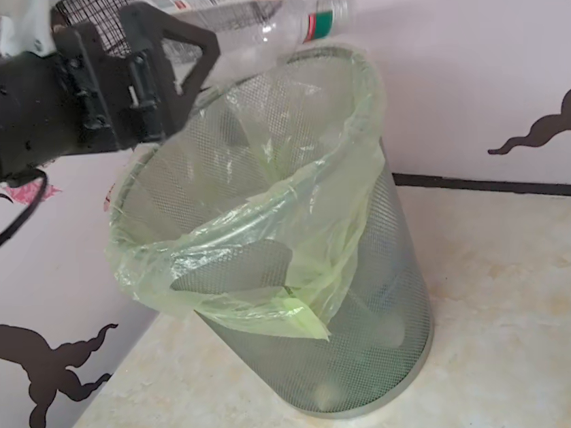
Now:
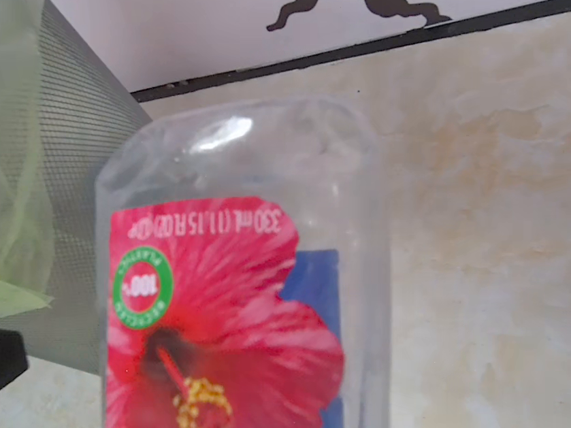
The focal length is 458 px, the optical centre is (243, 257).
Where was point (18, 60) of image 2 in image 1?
[376, 164]
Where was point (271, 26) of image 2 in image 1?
[492, 150]
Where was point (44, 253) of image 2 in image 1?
[339, 299]
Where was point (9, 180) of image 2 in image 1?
[346, 244]
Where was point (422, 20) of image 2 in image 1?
out of view
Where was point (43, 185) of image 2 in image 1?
[357, 251]
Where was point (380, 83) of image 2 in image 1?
out of view
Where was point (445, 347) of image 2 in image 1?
out of view
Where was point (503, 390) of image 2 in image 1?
out of view
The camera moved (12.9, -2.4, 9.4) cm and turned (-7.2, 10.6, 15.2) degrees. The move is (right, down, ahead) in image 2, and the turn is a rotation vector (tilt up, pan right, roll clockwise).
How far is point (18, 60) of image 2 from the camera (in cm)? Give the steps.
Same point in image 1: (376, 164)
Lens distortion: small, but non-square pixels can throw off triangulation
Estimated depth: about 24.2 cm
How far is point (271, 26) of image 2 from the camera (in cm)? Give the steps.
Same point in image 1: (492, 150)
Lens distortion: small, but non-square pixels can throw off triangulation
Estimated depth: about 53.5 cm
